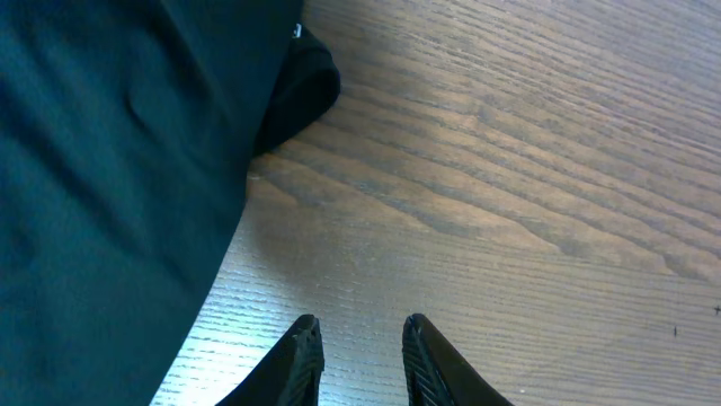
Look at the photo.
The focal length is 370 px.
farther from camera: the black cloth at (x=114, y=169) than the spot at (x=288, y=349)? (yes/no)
yes
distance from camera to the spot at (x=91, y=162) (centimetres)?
14.8 centimetres
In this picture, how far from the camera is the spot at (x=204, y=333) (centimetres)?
17.8 centimetres
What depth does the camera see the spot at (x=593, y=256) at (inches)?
9.0 inches
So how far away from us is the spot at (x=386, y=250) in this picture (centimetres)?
20.0 centimetres
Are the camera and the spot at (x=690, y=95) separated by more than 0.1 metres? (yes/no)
yes
